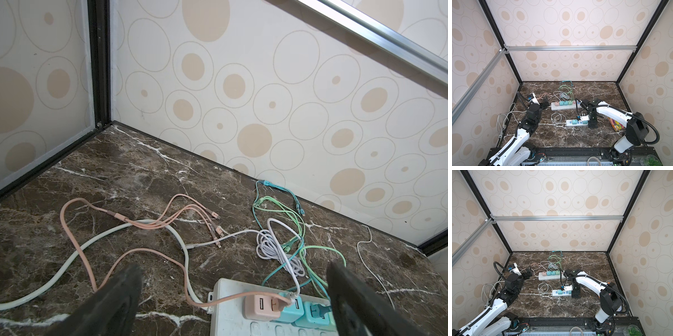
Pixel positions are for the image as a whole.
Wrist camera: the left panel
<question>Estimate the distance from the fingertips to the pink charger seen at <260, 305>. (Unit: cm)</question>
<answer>21.3</answer>
